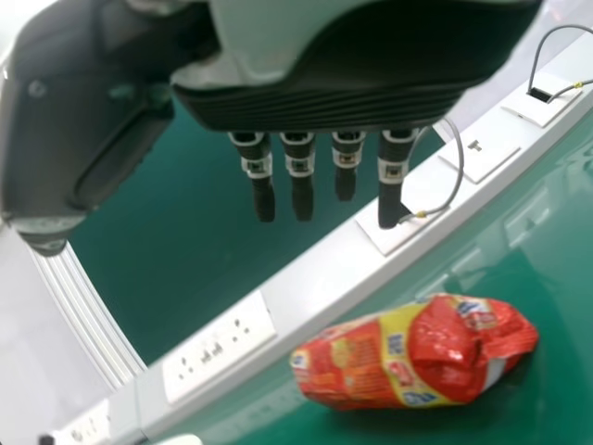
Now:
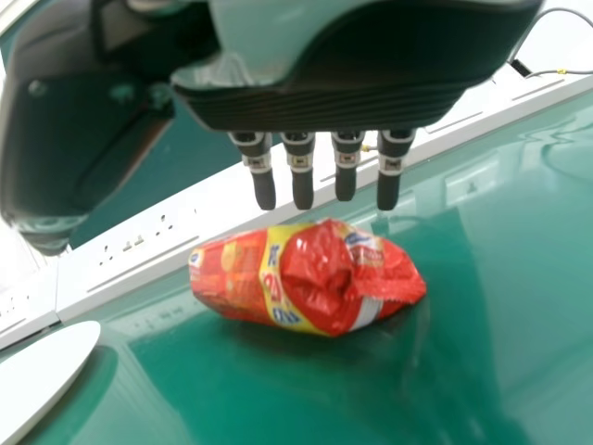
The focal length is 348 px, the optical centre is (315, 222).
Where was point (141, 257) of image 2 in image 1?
[222, 364]
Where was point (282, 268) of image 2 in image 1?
[411, 355]
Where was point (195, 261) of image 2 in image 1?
[300, 363]
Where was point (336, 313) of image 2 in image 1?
[471, 382]
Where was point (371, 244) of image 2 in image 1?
[481, 308]
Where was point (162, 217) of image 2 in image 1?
[236, 322]
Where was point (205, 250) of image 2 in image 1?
[309, 351]
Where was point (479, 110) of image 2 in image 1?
[517, 147]
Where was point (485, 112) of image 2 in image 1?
[522, 147]
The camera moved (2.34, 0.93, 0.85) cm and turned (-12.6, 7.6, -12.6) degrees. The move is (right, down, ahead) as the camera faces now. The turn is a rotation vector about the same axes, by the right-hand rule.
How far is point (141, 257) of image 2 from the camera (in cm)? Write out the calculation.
Same point in image 1: (222, 364)
Lens distortion: too large to triangulate
Depth by eye ~ 44.8 cm
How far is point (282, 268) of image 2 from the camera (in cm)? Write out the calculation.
Same point in image 1: (411, 355)
Lens distortion: too large to triangulate
Depth by eye ~ 13.1 cm
